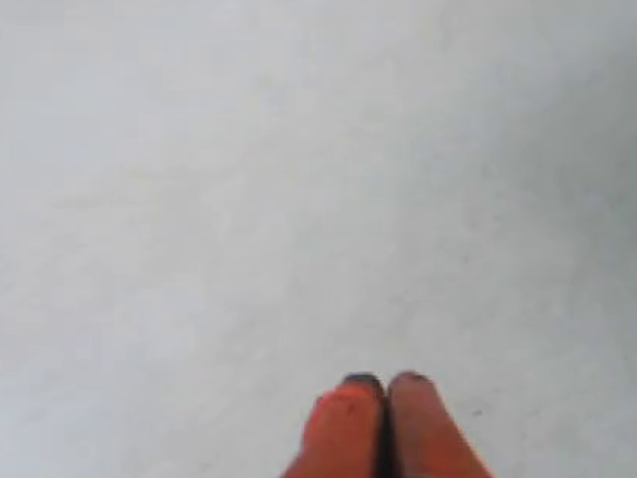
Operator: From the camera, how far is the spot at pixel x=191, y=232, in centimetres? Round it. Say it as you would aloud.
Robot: Twenty-three centimetres.
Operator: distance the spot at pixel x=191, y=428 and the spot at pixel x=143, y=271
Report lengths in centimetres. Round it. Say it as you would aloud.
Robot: Five centimetres.
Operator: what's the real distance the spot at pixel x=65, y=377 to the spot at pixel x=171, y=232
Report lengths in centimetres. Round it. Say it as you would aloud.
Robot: Five centimetres.
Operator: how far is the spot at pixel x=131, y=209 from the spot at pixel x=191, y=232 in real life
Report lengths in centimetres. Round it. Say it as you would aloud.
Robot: Two centimetres.
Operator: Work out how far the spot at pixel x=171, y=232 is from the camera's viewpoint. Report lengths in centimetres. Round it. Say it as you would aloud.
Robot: Twenty-three centimetres.
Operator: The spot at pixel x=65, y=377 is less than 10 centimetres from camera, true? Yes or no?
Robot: No.
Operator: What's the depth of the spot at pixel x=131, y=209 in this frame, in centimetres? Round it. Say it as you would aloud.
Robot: Twenty-three centimetres.
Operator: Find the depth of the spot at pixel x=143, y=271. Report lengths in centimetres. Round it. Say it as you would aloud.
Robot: Twenty-two centimetres.
